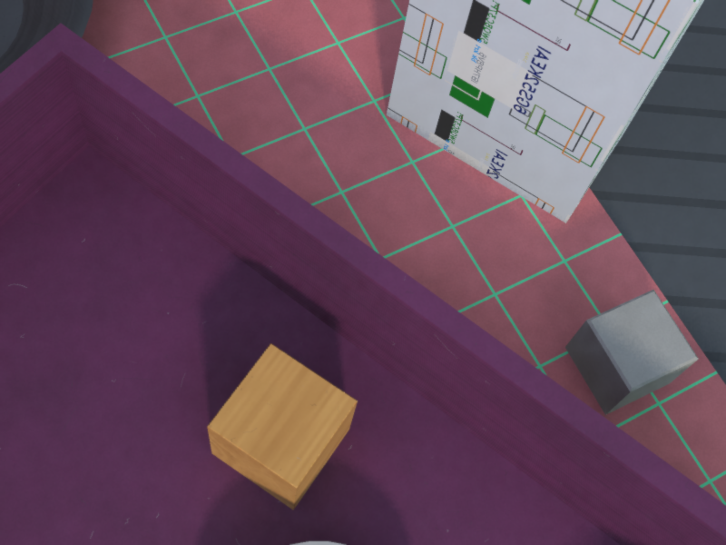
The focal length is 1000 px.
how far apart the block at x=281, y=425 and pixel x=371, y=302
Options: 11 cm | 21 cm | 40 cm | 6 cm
6 cm
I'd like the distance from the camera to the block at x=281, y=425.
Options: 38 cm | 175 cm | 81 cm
38 cm
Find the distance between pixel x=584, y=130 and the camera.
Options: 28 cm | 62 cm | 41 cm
41 cm
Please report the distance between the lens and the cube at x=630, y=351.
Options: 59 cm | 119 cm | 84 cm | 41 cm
41 cm
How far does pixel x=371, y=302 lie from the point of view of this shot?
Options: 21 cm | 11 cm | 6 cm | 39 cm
39 cm
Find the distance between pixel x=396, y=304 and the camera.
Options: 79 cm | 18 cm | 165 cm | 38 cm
38 cm
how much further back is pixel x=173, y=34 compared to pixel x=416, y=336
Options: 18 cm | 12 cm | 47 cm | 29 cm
12 cm
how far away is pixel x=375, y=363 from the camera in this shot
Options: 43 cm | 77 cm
43 cm
